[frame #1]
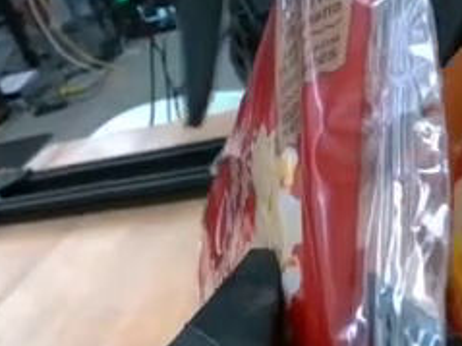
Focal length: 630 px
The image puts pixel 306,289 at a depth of 3.1 in.
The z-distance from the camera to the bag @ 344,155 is 3.1 in.
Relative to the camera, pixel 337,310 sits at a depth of 2.8 in.
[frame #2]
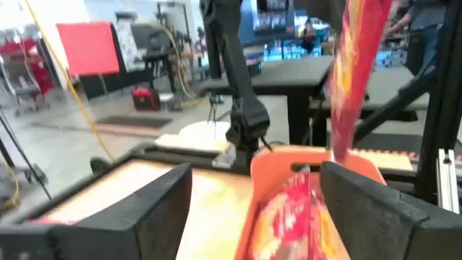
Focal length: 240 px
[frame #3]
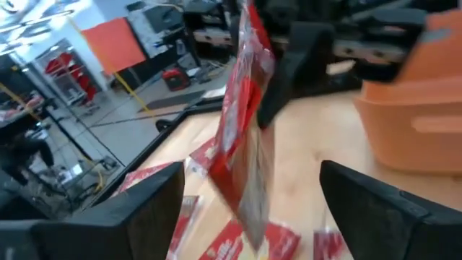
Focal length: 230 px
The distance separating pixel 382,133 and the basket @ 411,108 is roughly 2.0 in.
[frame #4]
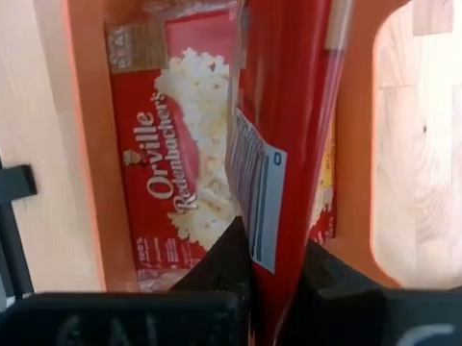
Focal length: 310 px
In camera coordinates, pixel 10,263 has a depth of 9.3 in.
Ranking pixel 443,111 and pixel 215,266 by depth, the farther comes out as pixel 443,111.
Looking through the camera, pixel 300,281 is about 2.5 in away.
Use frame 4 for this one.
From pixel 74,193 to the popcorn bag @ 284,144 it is 8.8 in.
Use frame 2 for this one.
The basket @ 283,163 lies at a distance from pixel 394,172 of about 10.4 in.
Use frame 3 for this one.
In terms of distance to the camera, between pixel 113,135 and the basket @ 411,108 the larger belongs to pixel 113,135.
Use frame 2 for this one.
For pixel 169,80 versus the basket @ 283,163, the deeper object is pixel 169,80.
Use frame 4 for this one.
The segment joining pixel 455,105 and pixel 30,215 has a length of 16.3 in.
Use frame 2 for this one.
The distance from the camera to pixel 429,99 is 14.9 in.
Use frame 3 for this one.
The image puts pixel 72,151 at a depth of 127.0 in.
